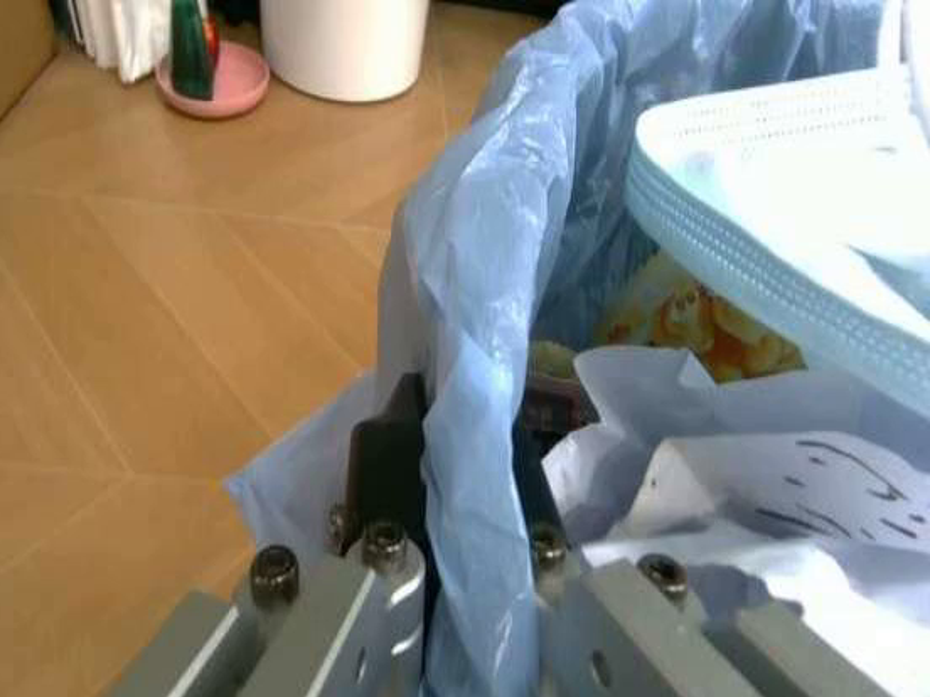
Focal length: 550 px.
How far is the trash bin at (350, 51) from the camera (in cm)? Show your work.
True span ≈ 32.0 cm
Opposite edges: (263, 51), (422, 51)
Span in pixels = 422 − 263 = 159 px
Depth = focal length × true span / span in pixels = 550 × 32.0 / 159 = 110.7 cm
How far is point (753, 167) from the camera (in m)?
0.114
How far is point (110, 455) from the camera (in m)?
0.606
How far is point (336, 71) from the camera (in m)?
1.043
